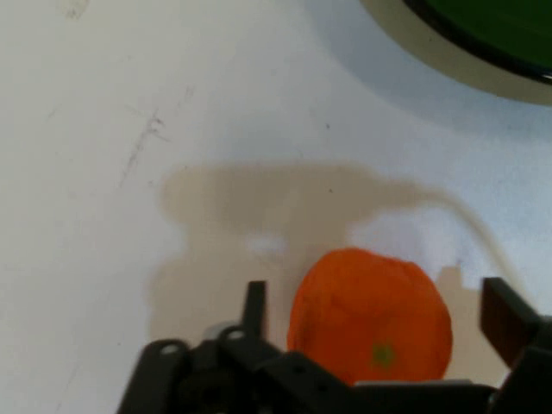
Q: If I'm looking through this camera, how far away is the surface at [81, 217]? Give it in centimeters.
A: ~25.0cm.
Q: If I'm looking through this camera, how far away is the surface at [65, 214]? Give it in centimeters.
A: ~25.1cm.
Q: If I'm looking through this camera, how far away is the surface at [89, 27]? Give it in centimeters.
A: ~25.3cm.
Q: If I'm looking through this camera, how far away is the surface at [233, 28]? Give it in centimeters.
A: ~24.2cm.
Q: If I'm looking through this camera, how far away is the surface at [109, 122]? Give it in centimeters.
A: ~25.0cm.
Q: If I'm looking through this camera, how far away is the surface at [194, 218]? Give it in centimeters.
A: ~24.2cm.
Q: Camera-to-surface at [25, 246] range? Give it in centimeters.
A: ~25.4cm.
